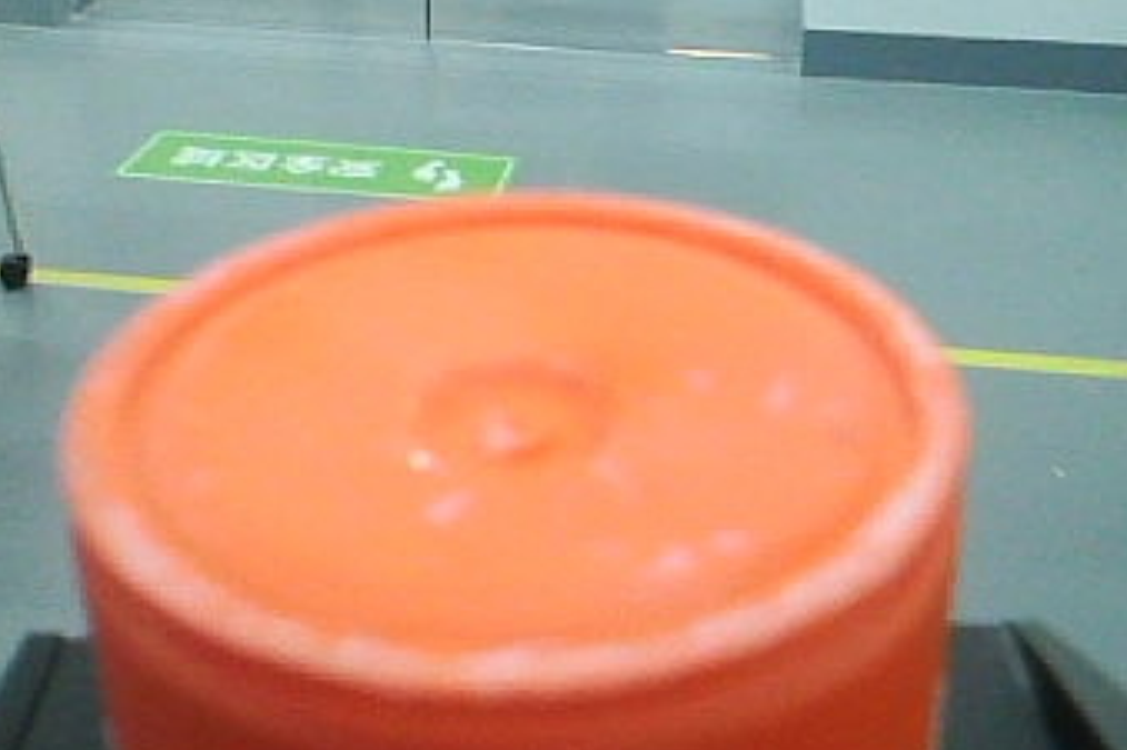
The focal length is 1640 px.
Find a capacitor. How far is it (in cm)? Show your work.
Location: (515, 545)
Edges: (98, 668), (948, 668)
Size in pixels = 948 − 98 = 850 px
Physical size ≈ 4.0 cm
Distance from the camera = focal length × physical size ÷ size in pixels = 1640 × 4.0 ÷ 850 = 7.7 cm
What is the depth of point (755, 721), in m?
0.069
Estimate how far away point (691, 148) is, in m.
3.464
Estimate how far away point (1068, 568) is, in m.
2.038
